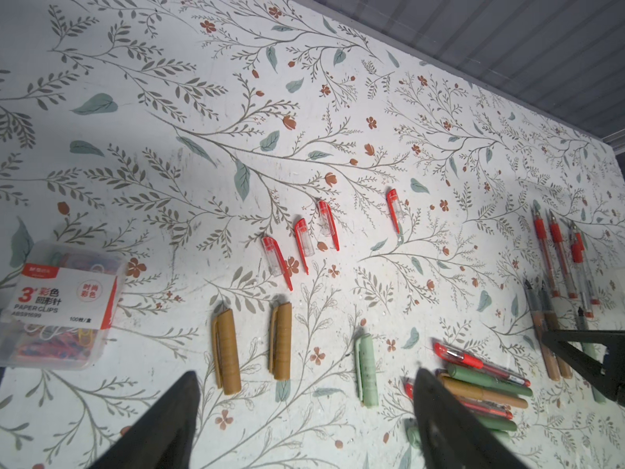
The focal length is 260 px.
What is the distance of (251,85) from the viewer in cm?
28.1

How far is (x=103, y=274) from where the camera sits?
168mm

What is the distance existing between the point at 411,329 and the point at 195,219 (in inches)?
9.53

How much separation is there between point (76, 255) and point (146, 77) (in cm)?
16.5

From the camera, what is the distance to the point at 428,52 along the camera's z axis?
0.471 metres

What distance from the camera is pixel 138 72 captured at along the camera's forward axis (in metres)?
0.235

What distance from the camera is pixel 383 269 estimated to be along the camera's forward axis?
0.292 meters

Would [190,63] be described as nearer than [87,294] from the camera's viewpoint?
No

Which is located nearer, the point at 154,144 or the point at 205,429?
the point at 205,429

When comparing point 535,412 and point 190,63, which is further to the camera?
point 535,412

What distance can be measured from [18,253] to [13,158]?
6.7 cm

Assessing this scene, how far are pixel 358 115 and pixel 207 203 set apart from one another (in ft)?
0.714

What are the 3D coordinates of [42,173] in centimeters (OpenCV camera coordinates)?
(-20.0, -4.2, 18.8)

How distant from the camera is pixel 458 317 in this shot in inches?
12.59

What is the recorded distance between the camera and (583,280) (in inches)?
17.67

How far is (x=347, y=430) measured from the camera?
0.232m

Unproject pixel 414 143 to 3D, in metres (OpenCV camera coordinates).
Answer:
(0.141, -0.118, 0.368)

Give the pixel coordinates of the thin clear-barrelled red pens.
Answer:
[561,251]
